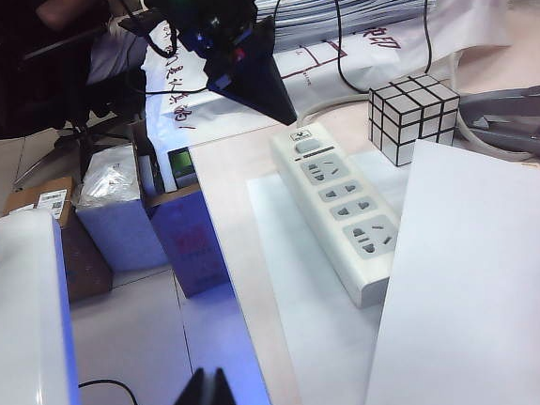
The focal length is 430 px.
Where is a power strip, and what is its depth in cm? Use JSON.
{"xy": [352, 222], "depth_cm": 31.6}
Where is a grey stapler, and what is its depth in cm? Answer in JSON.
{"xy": [504, 118], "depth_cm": 38.4}
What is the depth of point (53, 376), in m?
0.304
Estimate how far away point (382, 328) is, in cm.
26.2
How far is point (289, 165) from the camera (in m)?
0.381
